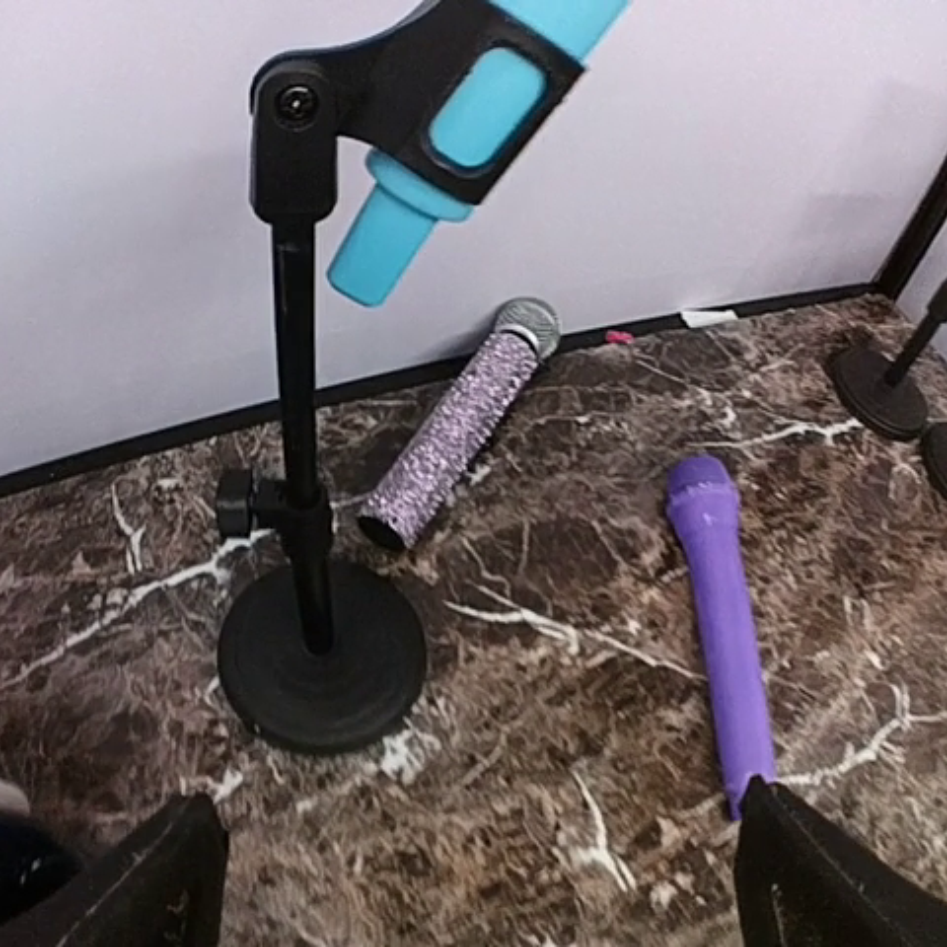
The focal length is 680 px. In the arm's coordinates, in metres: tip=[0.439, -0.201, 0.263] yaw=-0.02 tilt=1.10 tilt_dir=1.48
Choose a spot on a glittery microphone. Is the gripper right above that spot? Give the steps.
Glittery microphone: at (413, 492)
Spot straight below the gripper: (407, 903)
Gap right in the image ≈ -0.006 m
Gap up in the image ≈ 0.222 m
Image right, in the arm's axes = (cos(yaw), sin(yaw)) = (cos(-0.02), sin(-0.02)) = (1.000, -0.020)
Image up, in the arm's axes = (-sin(yaw), cos(yaw)) = (0.020, 1.000)
Move = gap right * image right + gap up * image up = -0.006 * (1.000, -0.020) + 0.222 * (0.020, 1.000) = (-0.002, 0.222) m
Goal = tip + move = (0.439, -0.201) + (-0.002, 0.222) = (0.437, 0.021) m
Length of the move = sqrt((-0.002)^2 + 0.222^2) = 0.222 m
Lined up (within 0.02 m)? 0.222 >= 0.02, so no
